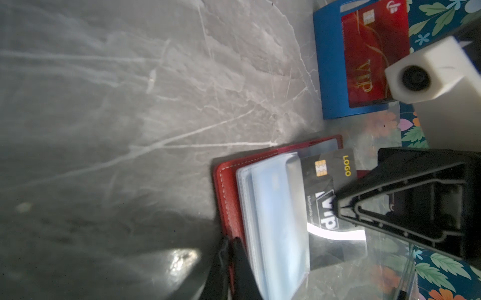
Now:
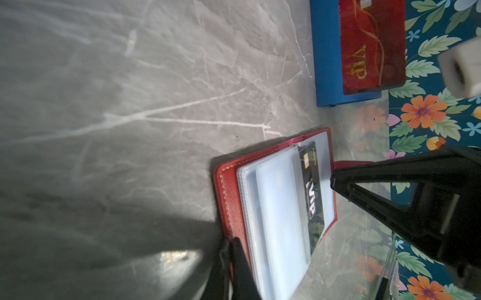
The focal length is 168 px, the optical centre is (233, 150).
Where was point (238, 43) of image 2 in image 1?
[245, 69]
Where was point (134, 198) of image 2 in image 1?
[154, 219]
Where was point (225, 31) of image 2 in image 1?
[233, 60]
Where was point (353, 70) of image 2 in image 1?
[358, 83]
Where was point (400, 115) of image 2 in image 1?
[412, 120]
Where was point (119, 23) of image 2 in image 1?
[141, 65]
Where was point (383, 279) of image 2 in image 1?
[401, 292]
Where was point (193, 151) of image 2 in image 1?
[205, 173]
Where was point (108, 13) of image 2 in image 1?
[132, 58]
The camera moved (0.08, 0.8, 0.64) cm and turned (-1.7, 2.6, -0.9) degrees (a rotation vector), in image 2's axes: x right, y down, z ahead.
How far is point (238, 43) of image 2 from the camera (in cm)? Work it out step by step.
Match in image 1: (245, 69)
Lens distortion: small, but non-square pixels can throw off triangulation
Depth: about 10.0 cm
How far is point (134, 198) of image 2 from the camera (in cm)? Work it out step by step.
Match in image 1: (154, 219)
Lens distortion: small
With the camera's turn undone = (154, 219) rotated by (1.7, -2.6, 0.9) degrees = (144, 213)
Shift in y = 213 - 198 = 15 px
Pixels from centre = 213 - 150 = 63 px
Depth = (focal length * move down - pixels from centre * move ahead) / shift = (168 * 0.8 - 63 * 0.64) / 15 = (134.4 - 40.32) / 15 = 94.08 / 15 = 6.3 cm
